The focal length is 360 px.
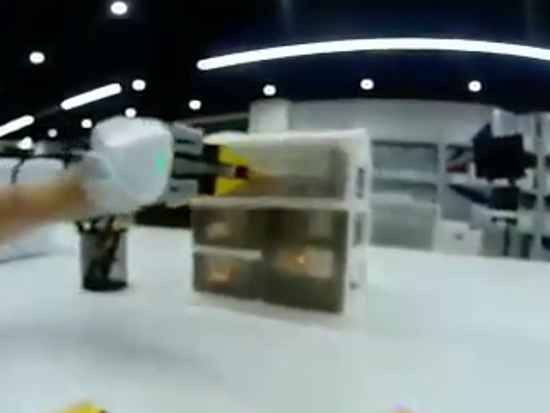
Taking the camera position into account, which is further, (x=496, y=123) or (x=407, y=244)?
(x=496, y=123)

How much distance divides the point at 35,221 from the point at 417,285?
0.613 m

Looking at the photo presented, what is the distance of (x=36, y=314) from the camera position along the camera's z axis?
38.1cm

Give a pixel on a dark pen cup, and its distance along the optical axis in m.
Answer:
[105, 255], 0.517 m

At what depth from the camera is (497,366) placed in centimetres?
28.9

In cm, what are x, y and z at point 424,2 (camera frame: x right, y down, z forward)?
(143.3, -196.7, 284.7)

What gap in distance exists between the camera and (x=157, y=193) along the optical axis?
30.4cm

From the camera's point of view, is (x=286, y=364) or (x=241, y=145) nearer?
(x=286, y=364)

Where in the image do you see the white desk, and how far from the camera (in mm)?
(274,408), 234 mm

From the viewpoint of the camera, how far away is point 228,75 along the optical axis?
5.162m

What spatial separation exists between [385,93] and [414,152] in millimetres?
997

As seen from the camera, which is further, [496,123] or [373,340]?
[496,123]

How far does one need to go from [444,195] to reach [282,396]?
5.092 metres

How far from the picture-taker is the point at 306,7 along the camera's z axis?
3248 mm

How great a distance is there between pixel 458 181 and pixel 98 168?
5176 millimetres

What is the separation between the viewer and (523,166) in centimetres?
237.2

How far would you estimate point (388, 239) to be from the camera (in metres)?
2.090

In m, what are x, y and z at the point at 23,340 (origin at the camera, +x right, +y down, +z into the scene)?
(-0.270, 0.137, 0.301)

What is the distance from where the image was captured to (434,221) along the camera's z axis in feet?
6.568
